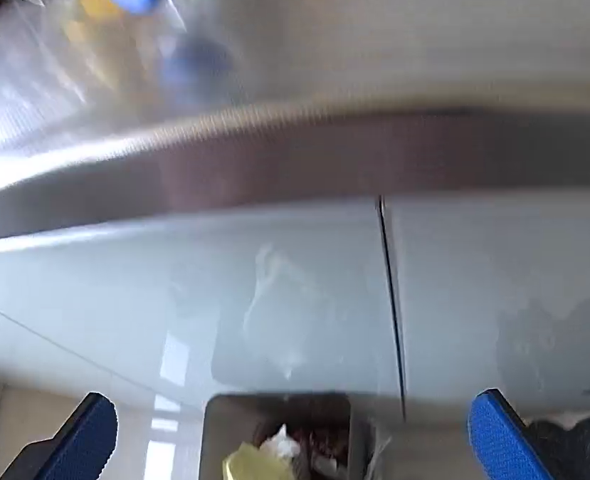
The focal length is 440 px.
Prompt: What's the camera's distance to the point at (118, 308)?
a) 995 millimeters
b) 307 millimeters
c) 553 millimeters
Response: b

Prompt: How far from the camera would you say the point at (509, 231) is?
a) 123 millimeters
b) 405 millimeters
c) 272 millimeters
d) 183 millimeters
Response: d

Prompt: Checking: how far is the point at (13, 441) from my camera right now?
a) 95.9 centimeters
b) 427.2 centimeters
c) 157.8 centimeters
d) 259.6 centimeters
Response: a

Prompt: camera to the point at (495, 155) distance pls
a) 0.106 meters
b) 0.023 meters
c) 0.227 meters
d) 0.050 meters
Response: a

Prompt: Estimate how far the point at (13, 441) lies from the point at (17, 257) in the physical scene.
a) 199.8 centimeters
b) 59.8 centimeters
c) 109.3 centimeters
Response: c

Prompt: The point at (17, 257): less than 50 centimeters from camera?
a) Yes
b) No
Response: a

